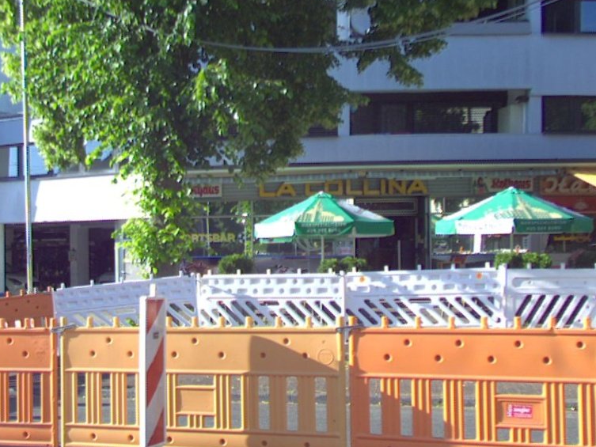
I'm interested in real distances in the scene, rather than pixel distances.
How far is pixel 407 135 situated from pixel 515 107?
3.26 metres

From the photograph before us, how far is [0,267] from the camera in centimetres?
2460

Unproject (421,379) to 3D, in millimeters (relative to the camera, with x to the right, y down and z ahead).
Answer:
(795, 1004, 5399)

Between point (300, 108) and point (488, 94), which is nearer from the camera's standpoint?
point (300, 108)

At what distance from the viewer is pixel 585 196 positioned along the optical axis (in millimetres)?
23322

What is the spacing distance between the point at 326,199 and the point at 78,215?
27.7 ft

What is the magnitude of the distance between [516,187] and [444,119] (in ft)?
9.89

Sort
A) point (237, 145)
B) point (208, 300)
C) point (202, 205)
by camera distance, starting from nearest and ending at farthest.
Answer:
1. point (208, 300)
2. point (202, 205)
3. point (237, 145)

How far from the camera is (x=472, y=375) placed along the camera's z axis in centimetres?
535

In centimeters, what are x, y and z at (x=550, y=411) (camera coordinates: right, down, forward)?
(243, 180, 822)

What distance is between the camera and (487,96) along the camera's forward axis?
950 inches

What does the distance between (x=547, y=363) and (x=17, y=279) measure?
24.3 metres

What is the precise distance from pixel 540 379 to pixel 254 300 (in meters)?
6.33

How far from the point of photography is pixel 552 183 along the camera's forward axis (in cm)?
2301

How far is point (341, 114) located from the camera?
13.7m

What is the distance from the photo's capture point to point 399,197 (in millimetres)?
23242

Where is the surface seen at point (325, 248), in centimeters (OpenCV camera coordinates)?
(69, 69, 2214)

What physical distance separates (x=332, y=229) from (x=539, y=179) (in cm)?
830

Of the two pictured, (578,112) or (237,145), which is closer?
(237,145)

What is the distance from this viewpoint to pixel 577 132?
23.4m

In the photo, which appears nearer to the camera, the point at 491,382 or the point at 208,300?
the point at 491,382

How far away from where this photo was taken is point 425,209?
22.5 meters

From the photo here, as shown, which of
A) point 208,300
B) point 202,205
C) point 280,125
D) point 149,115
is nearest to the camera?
point 149,115
